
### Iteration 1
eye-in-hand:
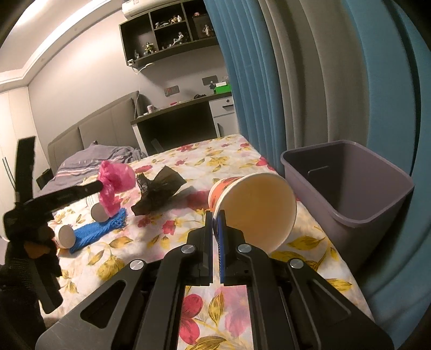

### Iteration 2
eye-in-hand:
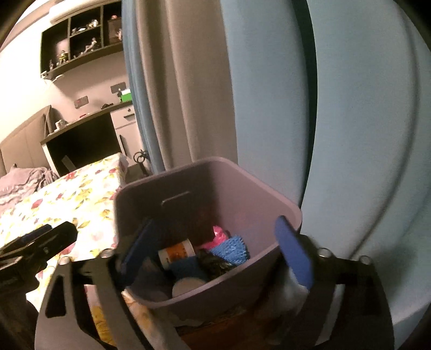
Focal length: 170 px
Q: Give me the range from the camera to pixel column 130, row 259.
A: 2.8 inches
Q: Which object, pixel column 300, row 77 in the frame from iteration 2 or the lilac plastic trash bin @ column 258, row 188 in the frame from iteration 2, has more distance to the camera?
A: The lilac plastic trash bin @ column 258, row 188 in the frame from iteration 2
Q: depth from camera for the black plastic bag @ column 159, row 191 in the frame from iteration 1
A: 12.5 inches
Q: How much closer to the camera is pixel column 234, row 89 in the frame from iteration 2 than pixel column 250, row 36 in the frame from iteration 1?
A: 11.6 inches
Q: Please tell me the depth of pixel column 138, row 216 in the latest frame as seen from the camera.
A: 12.1 inches
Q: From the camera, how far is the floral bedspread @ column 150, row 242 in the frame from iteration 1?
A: 10.0 inches
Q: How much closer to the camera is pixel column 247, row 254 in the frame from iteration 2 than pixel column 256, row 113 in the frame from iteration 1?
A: 20.2 inches
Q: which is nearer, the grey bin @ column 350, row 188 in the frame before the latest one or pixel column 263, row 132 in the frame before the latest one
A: The grey bin @ column 350, row 188 in the frame before the latest one
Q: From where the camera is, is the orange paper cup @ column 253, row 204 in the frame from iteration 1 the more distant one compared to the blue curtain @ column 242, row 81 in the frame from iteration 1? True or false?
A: False
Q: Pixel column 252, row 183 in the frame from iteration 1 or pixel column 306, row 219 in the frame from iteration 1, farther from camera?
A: Pixel column 306, row 219 in the frame from iteration 1
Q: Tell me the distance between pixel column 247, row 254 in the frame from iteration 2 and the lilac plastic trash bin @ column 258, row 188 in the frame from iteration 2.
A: 7.3 inches
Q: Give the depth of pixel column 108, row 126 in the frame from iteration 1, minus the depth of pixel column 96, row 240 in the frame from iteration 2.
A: 52.9 inches
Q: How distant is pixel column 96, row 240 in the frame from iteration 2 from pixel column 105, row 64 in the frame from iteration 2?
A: 75.7 inches
